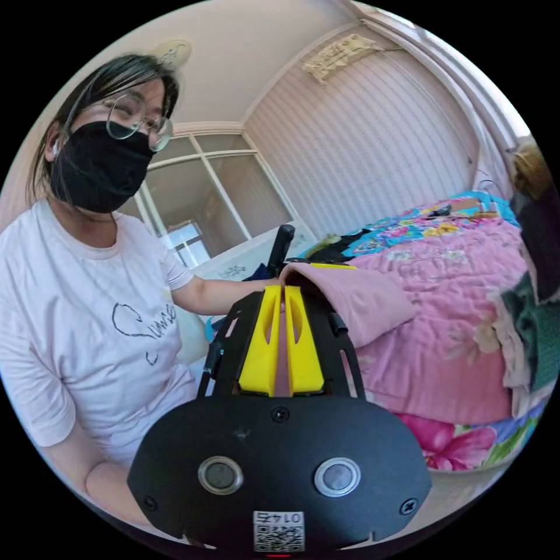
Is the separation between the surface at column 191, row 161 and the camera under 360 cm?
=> Yep.
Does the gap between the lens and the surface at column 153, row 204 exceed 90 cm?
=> Yep.
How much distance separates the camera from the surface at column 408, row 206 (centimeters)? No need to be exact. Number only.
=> 132
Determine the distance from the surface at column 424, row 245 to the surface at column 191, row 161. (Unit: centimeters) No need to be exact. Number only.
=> 256
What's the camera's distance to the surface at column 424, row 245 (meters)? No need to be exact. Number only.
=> 0.57
